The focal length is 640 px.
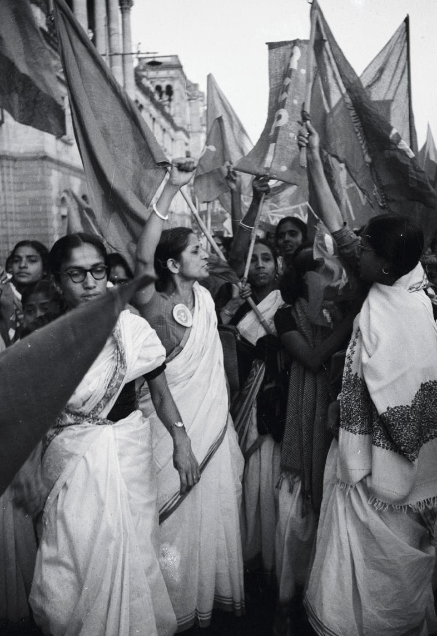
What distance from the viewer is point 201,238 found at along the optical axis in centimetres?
314

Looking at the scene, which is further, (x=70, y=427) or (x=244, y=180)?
(x=244, y=180)

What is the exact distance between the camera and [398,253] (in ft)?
7.95

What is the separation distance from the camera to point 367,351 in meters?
2.45

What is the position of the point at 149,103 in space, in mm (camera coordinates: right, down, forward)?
(-312, -978, 2902)

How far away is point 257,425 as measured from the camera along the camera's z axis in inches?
121

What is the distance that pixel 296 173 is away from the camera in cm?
290

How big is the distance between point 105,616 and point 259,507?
3.17 ft

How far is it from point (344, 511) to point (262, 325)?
92cm

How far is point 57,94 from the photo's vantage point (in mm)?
2797

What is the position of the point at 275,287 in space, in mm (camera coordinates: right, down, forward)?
(281, -152, 3132)

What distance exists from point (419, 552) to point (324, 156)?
68.2 inches

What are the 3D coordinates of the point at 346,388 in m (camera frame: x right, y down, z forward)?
(0.51, 0.28, 2.53)

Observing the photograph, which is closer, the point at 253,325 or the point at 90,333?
the point at 90,333

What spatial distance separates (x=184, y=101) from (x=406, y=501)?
75.4 inches

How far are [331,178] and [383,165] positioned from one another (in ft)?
0.81

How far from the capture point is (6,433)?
2.55m

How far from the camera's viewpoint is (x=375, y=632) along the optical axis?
2500mm

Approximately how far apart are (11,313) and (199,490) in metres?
1.18

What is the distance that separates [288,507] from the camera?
2874mm
